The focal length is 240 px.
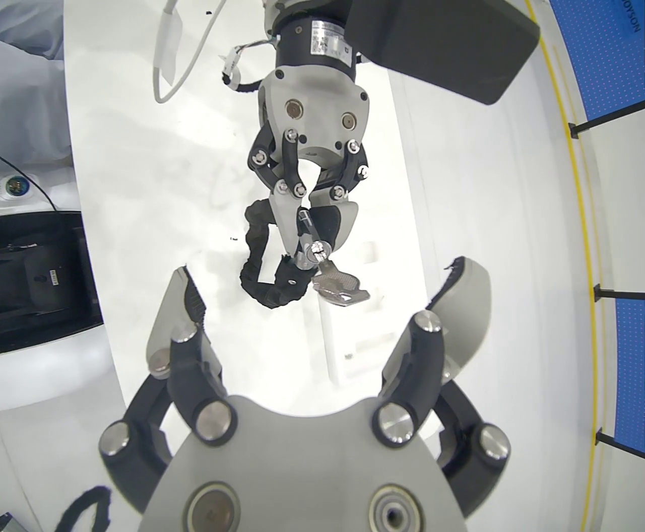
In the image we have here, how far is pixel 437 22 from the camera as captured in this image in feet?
0.225

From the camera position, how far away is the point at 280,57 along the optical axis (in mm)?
157

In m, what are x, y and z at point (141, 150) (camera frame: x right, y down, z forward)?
(-0.274, -0.165, 0.367)

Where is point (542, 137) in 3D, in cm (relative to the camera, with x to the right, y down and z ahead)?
(184.5, -95.0, 178.9)

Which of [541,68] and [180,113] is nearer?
[180,113]

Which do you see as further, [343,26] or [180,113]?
[180,113]

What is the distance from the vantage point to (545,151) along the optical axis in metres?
1.788

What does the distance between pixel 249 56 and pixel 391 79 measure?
3.951 ft

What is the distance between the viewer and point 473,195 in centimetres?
147.7

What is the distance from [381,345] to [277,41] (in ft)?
1.588

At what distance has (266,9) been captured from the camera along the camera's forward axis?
15.1 cm

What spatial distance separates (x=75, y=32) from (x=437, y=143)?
156.7 centimetres

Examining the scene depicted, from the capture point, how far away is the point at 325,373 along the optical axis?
46.4 centimetres

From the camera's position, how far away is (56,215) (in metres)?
0.528

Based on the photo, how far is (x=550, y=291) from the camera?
1734 mm

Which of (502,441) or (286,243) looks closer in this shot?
(502,441)

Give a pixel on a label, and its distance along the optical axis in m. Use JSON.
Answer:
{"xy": [325, 37], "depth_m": 0.148}

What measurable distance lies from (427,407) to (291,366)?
421 millimetres
